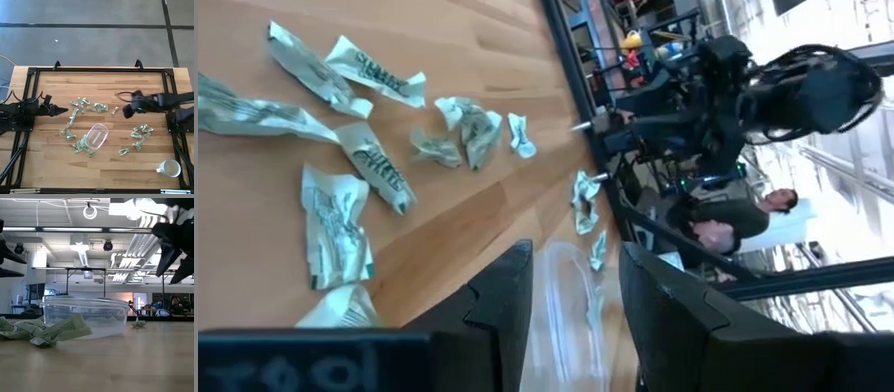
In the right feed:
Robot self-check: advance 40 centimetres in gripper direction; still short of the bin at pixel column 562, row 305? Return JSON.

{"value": false}

